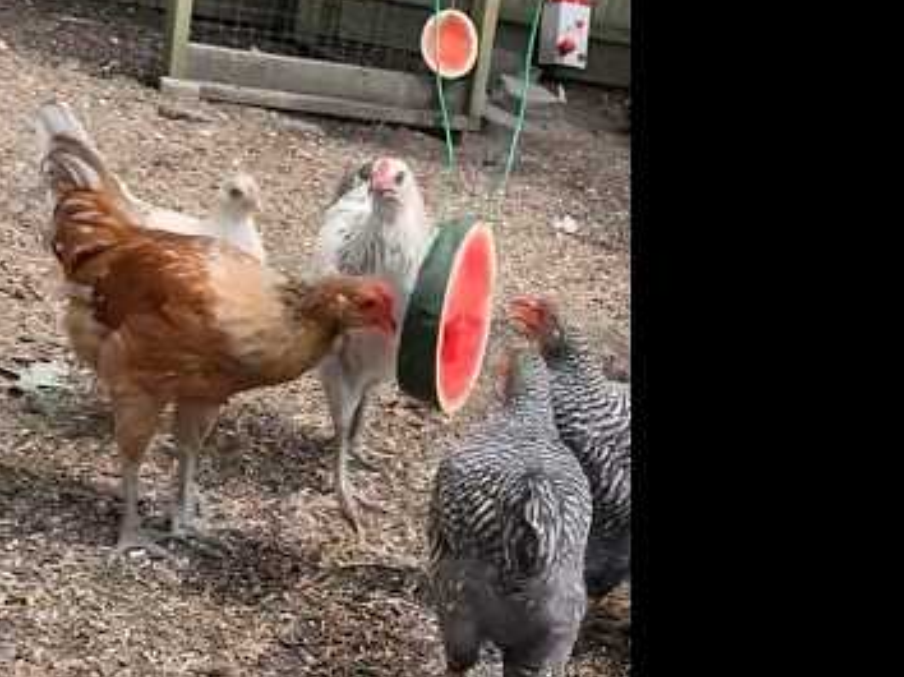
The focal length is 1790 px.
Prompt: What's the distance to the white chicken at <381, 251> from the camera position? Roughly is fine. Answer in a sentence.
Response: The white chicken at <381, 251> sits 7 feet from the camera.

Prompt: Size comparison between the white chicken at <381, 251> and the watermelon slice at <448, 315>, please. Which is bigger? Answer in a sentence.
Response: Physically, out of the watermelon slice at <448, 315> and the white chicken at <381, 251>, the larger is the white chicken.

